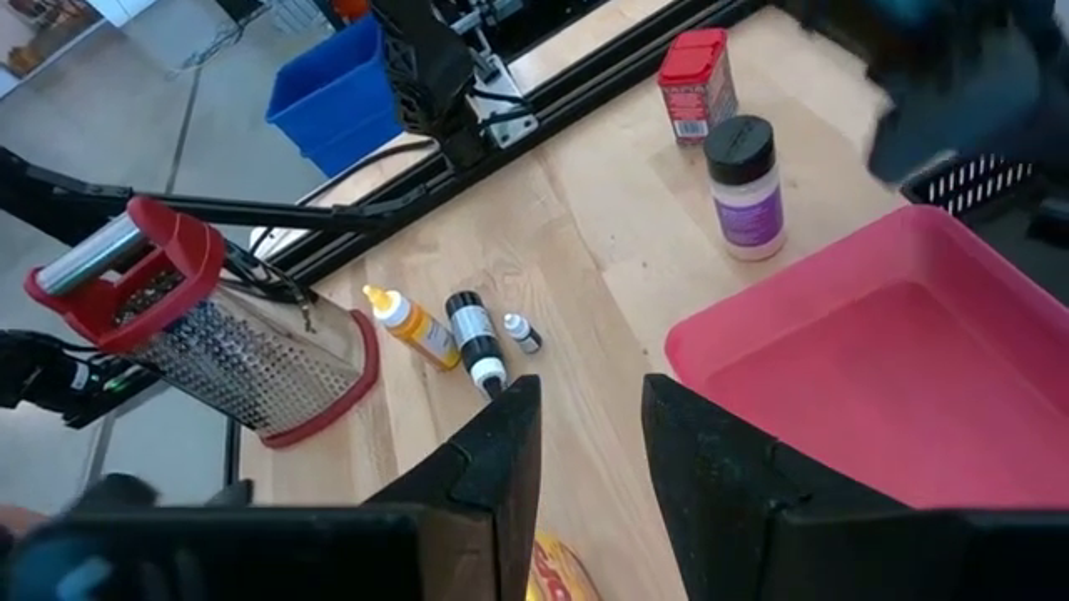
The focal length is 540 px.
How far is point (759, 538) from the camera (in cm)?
6.1
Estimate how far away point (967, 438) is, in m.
0.309
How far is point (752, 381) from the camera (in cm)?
37.9
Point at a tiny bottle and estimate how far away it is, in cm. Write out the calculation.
Position in the image: (740, 144)
Endpoints: (711, 193), (779, 183)
Apparent size = sqrt((779 - 711)^2 + (193 - 183)^2) = 69 px
Physical size ≈ 4.5 cm
Distance from the camera = focal length * physical size / apparent size = 540 * 4.5 / 69 = 35.2 cm
